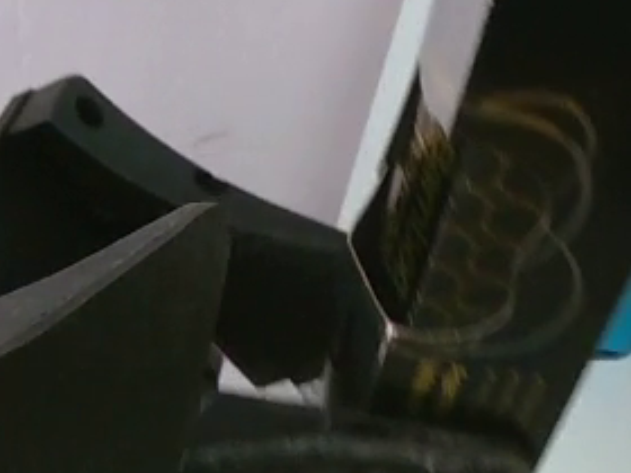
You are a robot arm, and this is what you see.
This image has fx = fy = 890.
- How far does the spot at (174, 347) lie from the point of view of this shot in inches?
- Looking through the camera, the spot at (174, 347) is about 5.2 inches away.
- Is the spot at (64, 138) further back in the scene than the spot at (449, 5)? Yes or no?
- yes
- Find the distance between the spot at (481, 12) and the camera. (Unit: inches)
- From the look of it, the spot at (481, 12) is 4.6 inches from the camera.
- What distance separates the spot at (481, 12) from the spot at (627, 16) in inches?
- Taking depth into account, the spot at (481, 12) and the spot at (627, 16) are 0.8 inches apart.
